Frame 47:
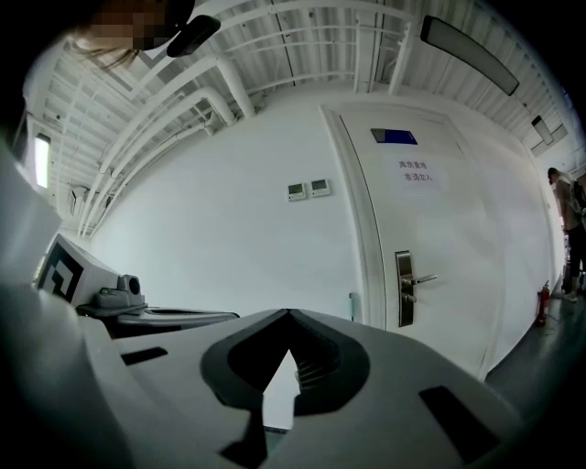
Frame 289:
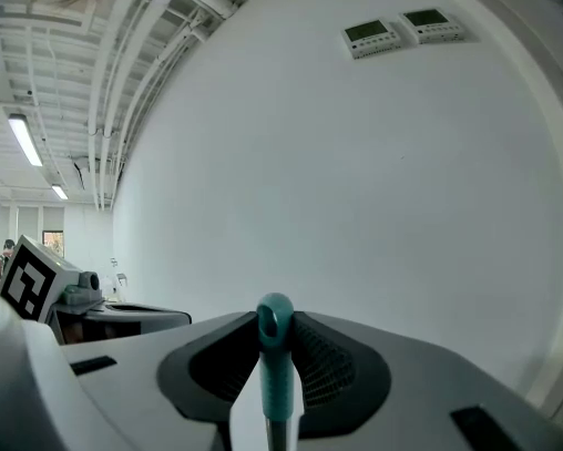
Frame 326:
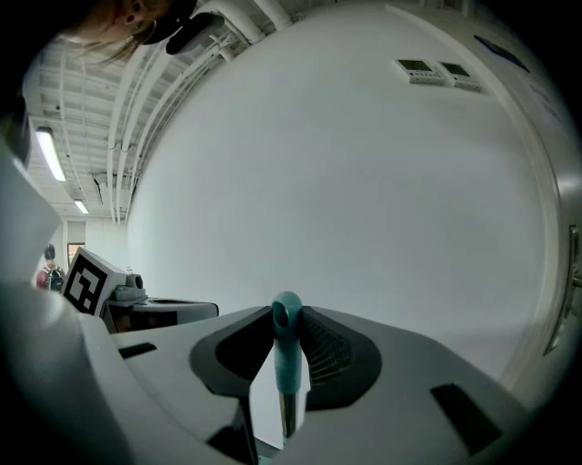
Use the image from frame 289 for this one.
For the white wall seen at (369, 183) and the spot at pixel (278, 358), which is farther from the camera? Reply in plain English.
The white wall seen at (369, 183) sits farther back.
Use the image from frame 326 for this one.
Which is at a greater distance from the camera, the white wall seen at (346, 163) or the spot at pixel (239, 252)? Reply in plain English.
The spot at pixel (239, 252), by depth.
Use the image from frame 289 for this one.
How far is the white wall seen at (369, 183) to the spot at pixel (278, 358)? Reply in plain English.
They're about 8.2 in apart.
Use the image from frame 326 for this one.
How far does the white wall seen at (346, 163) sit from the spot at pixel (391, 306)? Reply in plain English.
Estimated: 8.9 in.
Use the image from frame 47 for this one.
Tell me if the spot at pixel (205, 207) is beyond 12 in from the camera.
Yep.
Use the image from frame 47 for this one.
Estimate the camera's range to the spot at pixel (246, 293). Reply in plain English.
Estimated at 24.4 in.
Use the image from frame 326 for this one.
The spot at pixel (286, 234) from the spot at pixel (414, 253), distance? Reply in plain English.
It comes to 7.8 in.
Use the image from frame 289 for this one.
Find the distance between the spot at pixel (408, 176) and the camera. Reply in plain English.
I'd say 6.6 in.
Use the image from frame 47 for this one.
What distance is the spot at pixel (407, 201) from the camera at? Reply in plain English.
It's roughly 21.1 in from the lens.
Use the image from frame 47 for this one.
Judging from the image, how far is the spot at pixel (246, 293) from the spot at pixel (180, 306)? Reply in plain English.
I get 20.8 in.
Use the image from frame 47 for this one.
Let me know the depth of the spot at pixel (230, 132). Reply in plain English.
Estimated at 33.2 in.
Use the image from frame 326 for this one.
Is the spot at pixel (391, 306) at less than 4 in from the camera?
Nope.
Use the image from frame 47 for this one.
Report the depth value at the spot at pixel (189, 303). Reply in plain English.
The depth is 26.6 in.
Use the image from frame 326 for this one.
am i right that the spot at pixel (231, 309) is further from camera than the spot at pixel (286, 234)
Yep.
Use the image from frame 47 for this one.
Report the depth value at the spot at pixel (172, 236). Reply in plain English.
Close to 30.8 in.
